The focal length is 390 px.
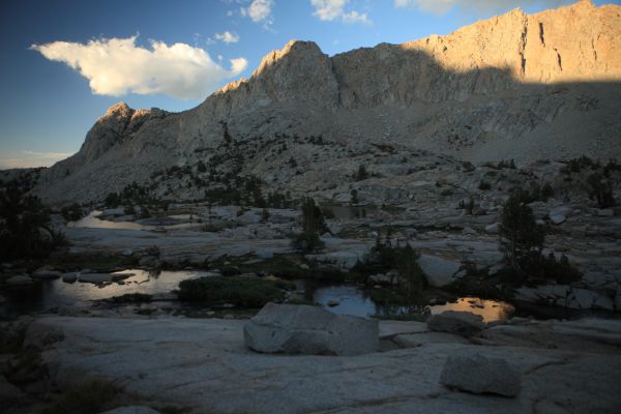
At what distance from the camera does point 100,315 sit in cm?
1836

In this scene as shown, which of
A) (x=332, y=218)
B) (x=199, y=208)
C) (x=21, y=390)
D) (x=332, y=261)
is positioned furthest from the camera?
(x=199, y=208)

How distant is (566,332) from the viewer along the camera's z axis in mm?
11172

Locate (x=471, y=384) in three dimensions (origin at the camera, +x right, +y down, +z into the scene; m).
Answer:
(2.66, 2.93, 6.46)

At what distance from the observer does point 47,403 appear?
767 cm

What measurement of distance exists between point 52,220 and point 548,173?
241 ft

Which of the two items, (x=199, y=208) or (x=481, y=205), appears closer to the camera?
(x=481, y=205)

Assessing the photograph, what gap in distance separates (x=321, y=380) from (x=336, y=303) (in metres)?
15.0

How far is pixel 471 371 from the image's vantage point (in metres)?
6.55

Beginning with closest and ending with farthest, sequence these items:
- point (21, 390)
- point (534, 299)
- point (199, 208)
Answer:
point (21, 390) < point (534, 299) < point (199, 208)

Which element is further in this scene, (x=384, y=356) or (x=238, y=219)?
(x=238, y=219)

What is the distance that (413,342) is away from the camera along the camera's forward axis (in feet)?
33.7

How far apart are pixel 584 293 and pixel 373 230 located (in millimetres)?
21204

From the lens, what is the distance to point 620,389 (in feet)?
21.7

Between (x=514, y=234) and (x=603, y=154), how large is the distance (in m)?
69.6

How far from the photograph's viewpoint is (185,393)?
22.7 ft

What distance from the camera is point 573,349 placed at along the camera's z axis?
33.0 feet

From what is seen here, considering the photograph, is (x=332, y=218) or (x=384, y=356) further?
(x=332, y=218)

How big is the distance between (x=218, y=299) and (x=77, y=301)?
26.2 ft

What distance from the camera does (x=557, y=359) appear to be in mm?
8305

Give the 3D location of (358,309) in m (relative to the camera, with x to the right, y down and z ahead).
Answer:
(2.57, 5.50, 20.92)

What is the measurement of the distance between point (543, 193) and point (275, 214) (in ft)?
108

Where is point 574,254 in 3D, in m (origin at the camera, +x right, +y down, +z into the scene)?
(17.67, 3.15, 26.16)
